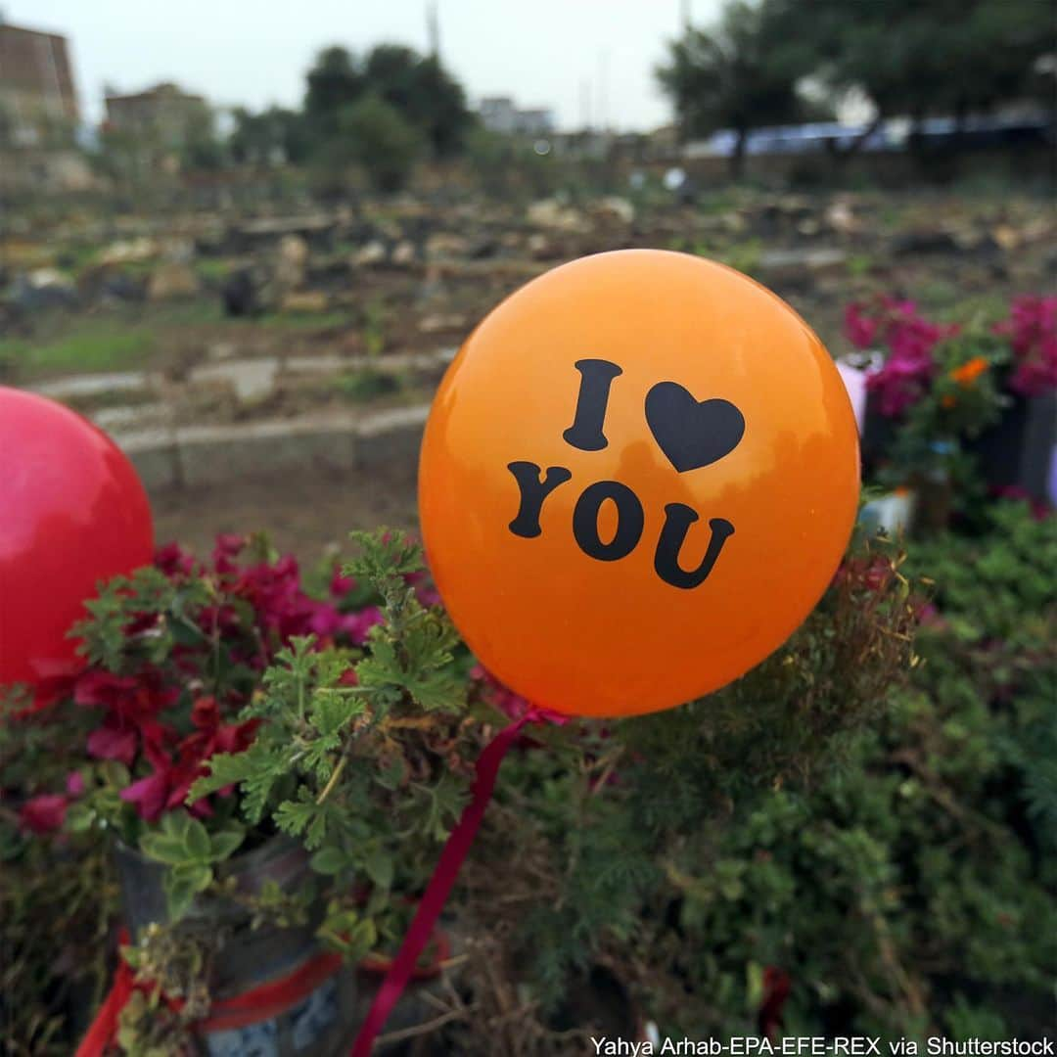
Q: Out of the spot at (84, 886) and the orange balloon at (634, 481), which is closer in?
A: It's the orange balloon at (634, 481).
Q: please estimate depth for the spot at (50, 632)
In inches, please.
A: Approximately 32.6 in.
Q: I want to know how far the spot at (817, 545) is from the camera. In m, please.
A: I'd say 0.733 m.
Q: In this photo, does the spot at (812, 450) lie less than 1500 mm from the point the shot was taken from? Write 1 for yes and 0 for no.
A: 1
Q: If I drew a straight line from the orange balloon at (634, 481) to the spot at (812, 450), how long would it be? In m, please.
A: I'd say 0.099 m.
